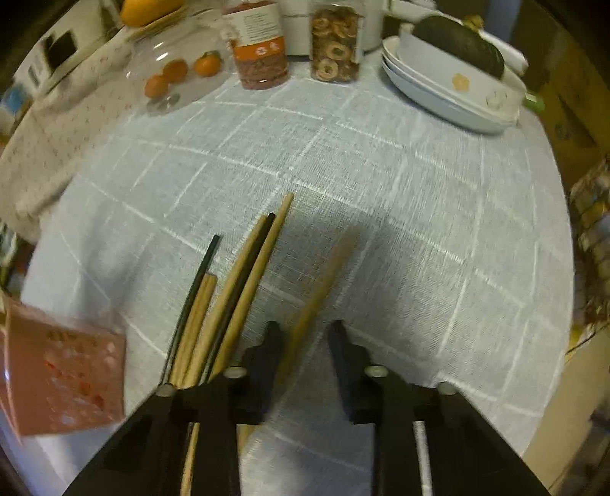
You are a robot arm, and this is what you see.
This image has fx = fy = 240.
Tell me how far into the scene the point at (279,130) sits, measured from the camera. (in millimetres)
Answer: Approximately 168 mm
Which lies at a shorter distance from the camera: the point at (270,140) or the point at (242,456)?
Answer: The point at (242,456)
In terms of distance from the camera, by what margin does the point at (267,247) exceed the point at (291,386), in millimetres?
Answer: Approximately 22 mm
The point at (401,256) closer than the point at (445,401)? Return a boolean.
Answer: False
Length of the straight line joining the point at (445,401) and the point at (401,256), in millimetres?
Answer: Approximately 89 mm
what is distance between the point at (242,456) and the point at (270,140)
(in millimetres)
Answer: Approximately 220 mm
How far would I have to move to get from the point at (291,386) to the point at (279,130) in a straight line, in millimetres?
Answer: Approximately 184 mm
